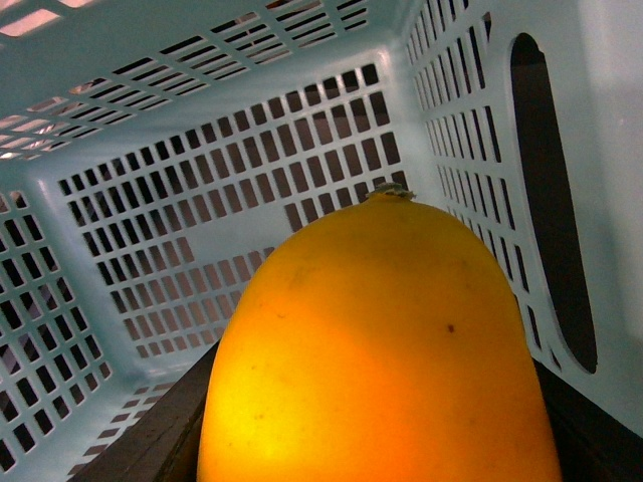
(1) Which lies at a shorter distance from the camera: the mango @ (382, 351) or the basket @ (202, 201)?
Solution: the mango
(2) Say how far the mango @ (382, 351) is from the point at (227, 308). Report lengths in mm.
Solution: ~292 mm
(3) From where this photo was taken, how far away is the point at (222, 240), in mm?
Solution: ~323 mm
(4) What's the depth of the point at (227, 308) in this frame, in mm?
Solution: ~338 mm
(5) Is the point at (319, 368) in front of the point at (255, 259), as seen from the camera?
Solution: yes
